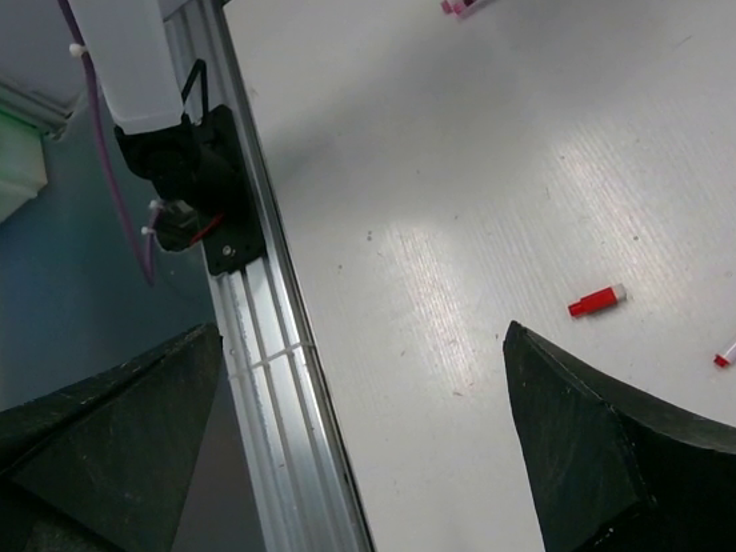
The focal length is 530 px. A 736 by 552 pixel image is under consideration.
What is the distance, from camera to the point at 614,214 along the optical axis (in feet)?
1.290

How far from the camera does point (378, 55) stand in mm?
532

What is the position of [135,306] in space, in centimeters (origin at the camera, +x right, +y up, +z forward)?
(-27.1, -3.5, 61.3)

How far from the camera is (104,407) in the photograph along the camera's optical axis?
0.293ft

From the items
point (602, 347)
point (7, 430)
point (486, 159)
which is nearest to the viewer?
point (7, 430)

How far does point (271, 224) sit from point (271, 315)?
9.5 centimetres

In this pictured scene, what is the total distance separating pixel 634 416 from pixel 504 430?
0.335 meters

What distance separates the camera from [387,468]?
433 mm

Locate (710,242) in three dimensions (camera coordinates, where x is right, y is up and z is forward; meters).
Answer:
(0.240, 0.024, 0.360)

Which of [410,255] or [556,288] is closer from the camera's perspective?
[556,288]

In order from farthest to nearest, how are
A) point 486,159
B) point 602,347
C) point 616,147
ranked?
point 486,159
point 616,147
point 602,347

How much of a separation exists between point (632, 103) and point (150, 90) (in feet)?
1.253

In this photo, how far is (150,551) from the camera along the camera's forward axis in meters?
0.106

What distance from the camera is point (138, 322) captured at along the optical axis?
605 mm

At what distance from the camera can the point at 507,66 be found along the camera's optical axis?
1.514 feet

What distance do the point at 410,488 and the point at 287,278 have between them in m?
0.227

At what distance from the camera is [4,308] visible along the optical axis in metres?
0.736

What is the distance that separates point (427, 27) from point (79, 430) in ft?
1.695

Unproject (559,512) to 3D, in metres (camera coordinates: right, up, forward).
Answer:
(0.038, -0.047, 0.103)

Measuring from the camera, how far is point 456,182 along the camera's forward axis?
1.510 feet

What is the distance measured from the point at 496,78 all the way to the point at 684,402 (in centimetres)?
30.4

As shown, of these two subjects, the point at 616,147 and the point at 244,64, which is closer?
the point at 616,147

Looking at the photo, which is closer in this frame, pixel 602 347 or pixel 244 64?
pixel 602 347
